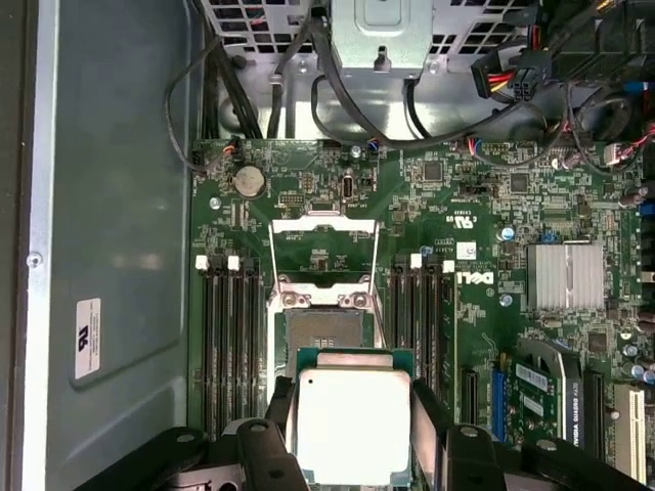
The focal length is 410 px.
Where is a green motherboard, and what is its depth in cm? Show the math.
Location: (451, 239)
Edges: (190, 294), (638, 306)
Size in pixels = √((638 − 190)² + (306 − 294)²) = 448 px
True size ≈ 30.1 cm
Distance from the camera = focal length × true size ÷ size in pixels = 410 × 30.1 ÷ 448 = 27.5 cm
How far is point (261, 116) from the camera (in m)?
0.294
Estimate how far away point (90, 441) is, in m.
0.165
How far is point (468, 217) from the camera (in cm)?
27.3
